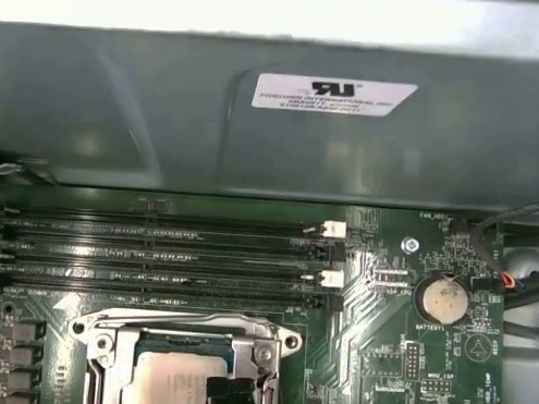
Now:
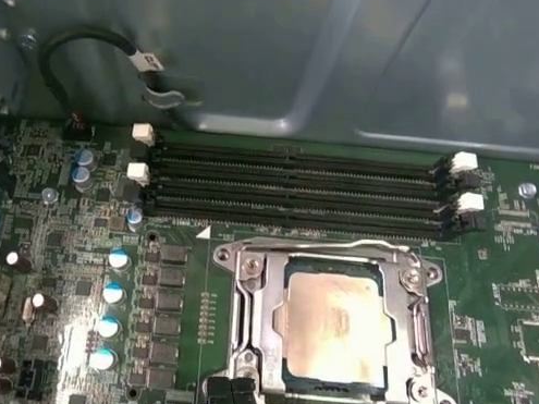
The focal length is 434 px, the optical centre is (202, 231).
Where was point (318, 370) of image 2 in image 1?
out of view
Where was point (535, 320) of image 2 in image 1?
[389, 386]
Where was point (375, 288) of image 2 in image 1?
[224, 365]
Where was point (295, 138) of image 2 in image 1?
[164, 190]
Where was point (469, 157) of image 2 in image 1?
[338, 226]
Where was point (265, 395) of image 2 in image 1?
out of view
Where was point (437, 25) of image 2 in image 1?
[252, 143]
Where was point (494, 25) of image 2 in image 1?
[318, 146]
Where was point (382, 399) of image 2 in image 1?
out of view
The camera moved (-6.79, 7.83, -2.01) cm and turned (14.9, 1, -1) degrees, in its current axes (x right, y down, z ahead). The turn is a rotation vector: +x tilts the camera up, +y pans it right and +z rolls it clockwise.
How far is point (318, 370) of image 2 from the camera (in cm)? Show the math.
Same point in image 1: out of view, so can't triangulate
Depth ≈ 16.9 cm
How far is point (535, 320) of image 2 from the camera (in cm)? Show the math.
Same point in image 1: (389, 386)
Lens distortion: too large to triangulate
Depth ≈ 18.8 cm
